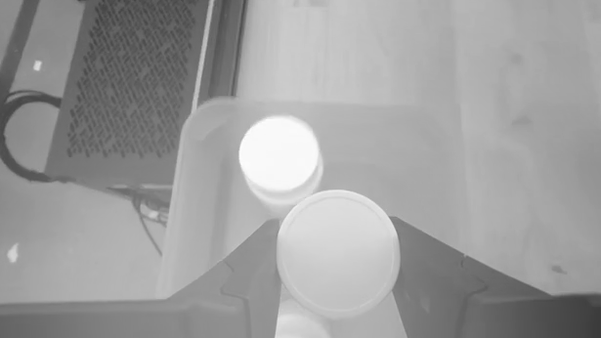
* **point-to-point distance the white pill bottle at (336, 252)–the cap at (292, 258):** 1.3 centimeters.
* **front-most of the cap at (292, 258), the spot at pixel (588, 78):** The cap at (292, 258).
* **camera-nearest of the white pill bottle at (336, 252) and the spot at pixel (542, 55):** The white pill bottle at (336, 252).
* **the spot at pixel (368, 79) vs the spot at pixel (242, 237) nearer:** The spot at pixel (242, 237).
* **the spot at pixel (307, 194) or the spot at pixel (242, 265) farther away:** The spot at pixel (307, 194).
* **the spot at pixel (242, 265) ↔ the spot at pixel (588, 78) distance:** 27.7 centimeters.
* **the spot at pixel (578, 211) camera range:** 19.7 centimeters.
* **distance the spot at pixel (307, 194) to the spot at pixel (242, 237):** 7.1 centimeters.
